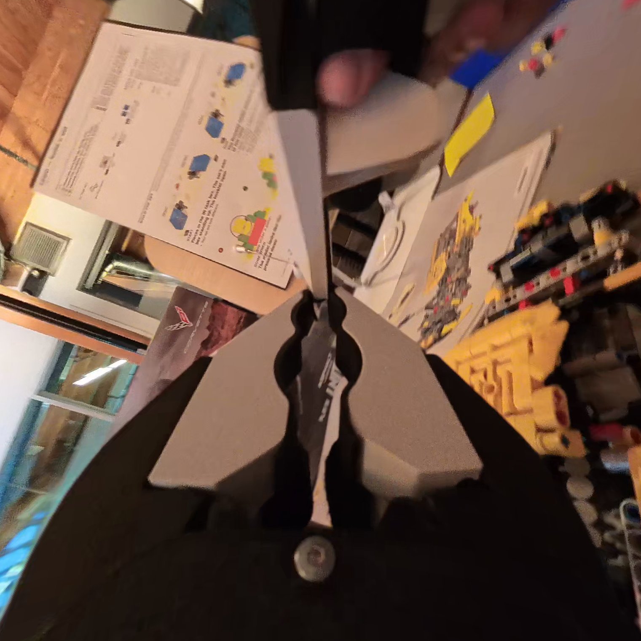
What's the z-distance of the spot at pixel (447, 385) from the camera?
8.5 cm
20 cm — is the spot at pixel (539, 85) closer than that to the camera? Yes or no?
no
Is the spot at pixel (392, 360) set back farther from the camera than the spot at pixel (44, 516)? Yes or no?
no
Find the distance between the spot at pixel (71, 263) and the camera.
346.0 cm
